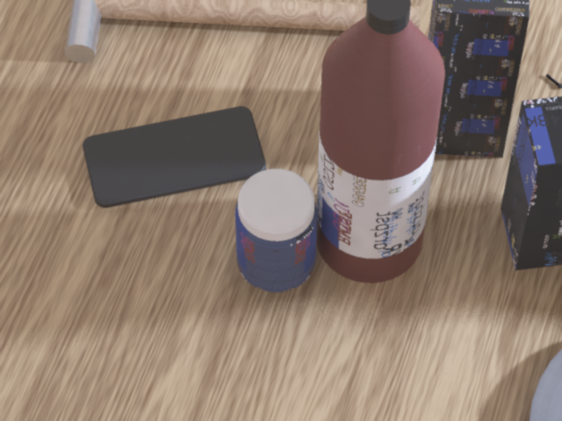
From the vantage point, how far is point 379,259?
1480 millimetres

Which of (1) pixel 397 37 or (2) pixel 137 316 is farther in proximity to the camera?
(2) pixel 137 316

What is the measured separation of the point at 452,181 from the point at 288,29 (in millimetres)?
210

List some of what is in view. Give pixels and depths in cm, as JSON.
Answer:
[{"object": "phone", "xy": [173, 156], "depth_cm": 156.6}, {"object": "box", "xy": [478, 72], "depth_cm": 147.3}]

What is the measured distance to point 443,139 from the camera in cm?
155.6

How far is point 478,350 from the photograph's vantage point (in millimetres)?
1480

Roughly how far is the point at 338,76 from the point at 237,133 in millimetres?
274

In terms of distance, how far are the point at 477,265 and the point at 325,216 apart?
0.468 ft

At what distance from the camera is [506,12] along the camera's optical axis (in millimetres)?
1411

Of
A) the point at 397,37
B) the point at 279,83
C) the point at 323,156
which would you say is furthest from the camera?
the point at 279,83

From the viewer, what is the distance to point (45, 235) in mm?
1535

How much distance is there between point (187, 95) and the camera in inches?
63.32

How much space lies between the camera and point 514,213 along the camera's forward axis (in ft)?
4.904

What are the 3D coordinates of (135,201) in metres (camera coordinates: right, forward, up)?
(-0.120, 1.549, 0.008)

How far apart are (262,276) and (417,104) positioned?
239 millimetres

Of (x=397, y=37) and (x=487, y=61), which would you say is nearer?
(x=397, y=37)

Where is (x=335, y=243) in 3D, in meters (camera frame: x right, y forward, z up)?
(0.043, 1.481, -0.026)

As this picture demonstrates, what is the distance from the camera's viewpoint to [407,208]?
4.681ft
